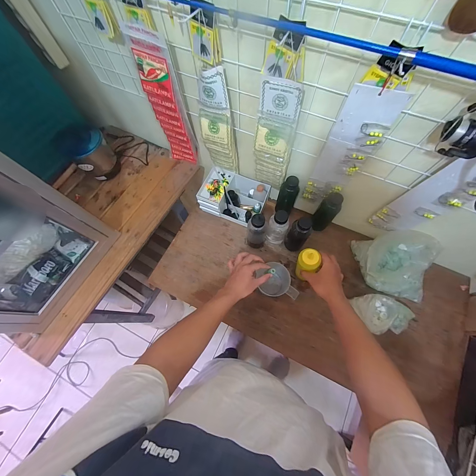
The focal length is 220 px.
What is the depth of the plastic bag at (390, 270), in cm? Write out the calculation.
Endpoints: (351, 248), (440, 248)
Actual size ≈ 27.7 cm
Size in the image = 440 - 351 = 89 px
Depth = focal length × actual size / size in the image = 220 × 27.7 / 89 = 68.5 cm
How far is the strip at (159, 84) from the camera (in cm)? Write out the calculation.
Endpoints: (140, 26), (188, 161)
Actual size ≈ 42.5 cm
Size in the image = √((188 - 140)² + (161 - 26)²) = 143 px
Depth = focal length × actual size / size in the image = 220 × 42.5 / 143 = 65.4 cm
